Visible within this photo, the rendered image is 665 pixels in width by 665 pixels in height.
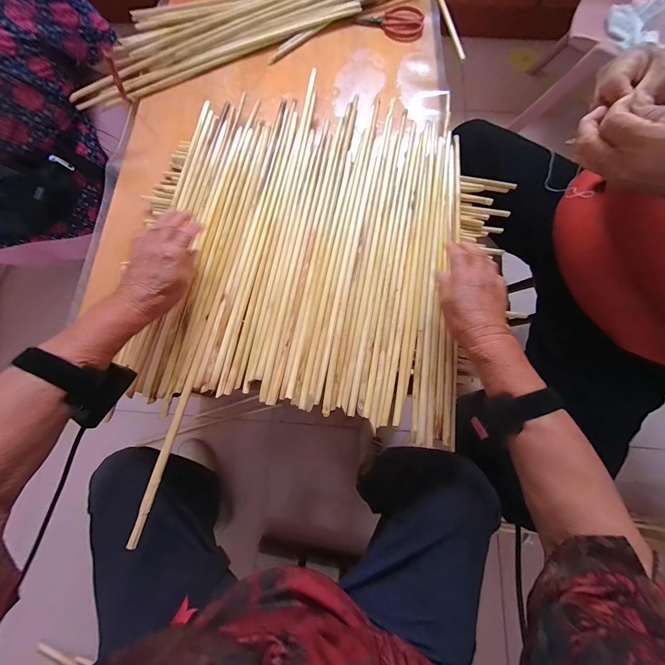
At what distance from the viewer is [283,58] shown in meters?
0.591

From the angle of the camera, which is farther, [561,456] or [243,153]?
[243,153]

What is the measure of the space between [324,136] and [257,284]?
0.296m

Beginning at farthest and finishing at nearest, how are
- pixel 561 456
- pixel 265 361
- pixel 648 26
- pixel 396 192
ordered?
1. pixel 648 26
2. pixel 396 192
3. pixel 265 361
4. pixel 561 456

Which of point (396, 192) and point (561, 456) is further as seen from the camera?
point (396, 192)

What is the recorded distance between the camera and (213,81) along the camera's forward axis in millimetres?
585

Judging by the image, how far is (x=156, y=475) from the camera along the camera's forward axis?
0.342 meters

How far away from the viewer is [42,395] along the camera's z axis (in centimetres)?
25.2

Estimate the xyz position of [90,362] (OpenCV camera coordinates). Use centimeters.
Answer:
(-23.2, 2.9, 28.8)

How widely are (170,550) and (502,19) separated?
2.004m

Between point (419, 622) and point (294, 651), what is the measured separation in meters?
0.205

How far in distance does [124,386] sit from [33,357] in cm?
8.3

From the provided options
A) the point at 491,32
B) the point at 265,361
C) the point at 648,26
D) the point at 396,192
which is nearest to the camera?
the point at 265,361

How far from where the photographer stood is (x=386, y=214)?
470mm

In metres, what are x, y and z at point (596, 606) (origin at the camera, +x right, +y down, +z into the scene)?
(0.173, 0.179, 0.197)

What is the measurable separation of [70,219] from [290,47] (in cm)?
59.1

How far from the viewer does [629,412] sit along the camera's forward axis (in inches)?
17.78

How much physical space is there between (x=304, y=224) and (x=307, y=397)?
26.4 cm

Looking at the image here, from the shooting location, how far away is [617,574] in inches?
8.03

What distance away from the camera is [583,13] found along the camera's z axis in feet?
2.664

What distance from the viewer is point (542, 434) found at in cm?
26.6

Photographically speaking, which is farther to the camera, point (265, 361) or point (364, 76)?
point (364, 76)

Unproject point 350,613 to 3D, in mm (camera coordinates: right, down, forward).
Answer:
(19, 311, 333)
